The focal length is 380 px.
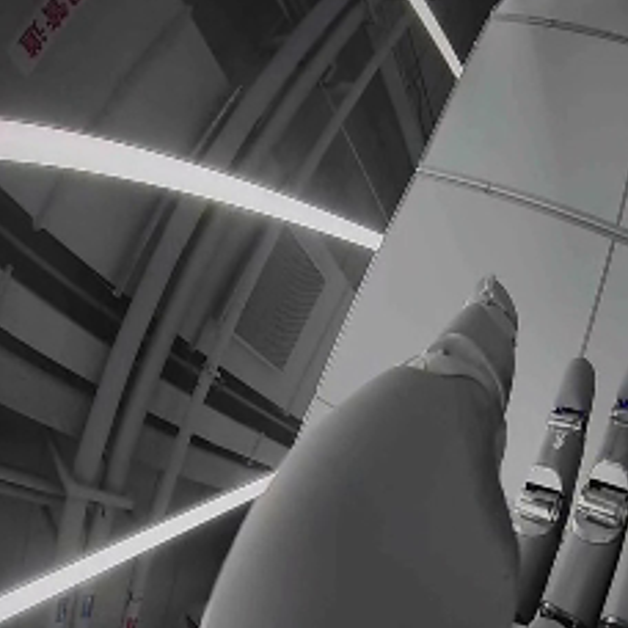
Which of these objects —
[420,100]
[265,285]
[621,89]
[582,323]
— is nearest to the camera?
[582,323]

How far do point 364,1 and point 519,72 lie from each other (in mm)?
1885

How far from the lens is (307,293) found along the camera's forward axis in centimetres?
369.4

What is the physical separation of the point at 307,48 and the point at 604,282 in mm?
2522

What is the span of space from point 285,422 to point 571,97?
324.8 centimetres

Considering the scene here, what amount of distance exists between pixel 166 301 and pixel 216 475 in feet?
4.581

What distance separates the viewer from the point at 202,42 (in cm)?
241.8

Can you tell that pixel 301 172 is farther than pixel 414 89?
No

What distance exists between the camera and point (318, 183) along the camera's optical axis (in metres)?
3.369

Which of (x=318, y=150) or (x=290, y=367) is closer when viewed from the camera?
(x=318, y=150)

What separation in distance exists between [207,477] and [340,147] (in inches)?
99.40

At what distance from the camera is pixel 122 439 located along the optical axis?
2.209 metres

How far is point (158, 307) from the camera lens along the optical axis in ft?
8.006

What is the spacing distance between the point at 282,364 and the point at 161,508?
1.583m

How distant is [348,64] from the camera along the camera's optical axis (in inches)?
118.18

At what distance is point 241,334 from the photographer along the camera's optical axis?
323.0 centimetres

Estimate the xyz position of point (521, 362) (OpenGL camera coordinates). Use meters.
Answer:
(0.629, -0.105, -1.025)

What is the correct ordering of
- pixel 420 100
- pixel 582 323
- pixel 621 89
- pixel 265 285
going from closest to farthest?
pixel 582 323, pixel 621 89, pixel 265 285, pixel 420 100

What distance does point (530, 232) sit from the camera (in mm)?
1166

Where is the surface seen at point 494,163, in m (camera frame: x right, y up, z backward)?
(0.680, 0.511, -1.367)

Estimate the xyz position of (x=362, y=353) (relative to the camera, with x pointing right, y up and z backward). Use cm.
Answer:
(17.5, -11.6, -138.0)

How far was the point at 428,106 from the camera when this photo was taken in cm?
387.7

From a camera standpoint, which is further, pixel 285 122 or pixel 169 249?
pixel 285 122
